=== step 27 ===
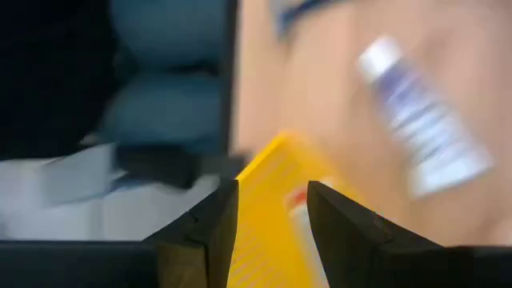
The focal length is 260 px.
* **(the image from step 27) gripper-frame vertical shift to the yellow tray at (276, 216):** 5.8 centimeters down.
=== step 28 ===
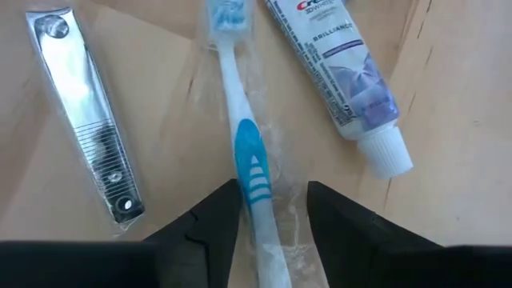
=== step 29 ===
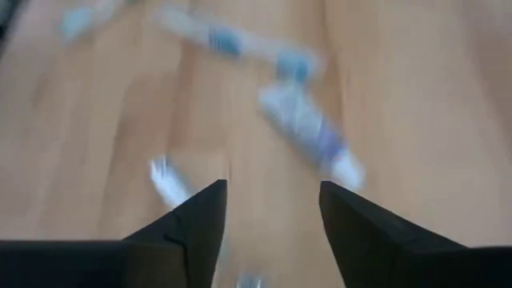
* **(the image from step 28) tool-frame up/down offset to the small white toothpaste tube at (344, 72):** 4.7 centimeters up.
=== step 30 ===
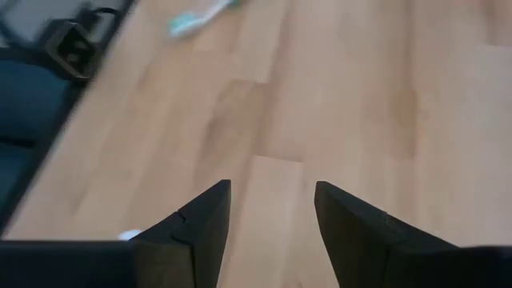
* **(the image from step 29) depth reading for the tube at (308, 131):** 18.4 centimeters.
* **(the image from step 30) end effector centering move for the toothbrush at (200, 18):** 7.3 centimeters left; 8.8 centimeters up.
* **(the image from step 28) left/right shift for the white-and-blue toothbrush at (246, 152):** 1.3 centimeters left.
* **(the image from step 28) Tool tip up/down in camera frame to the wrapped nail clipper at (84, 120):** Up.
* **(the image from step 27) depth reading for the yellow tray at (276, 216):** 18.7 centimeters.
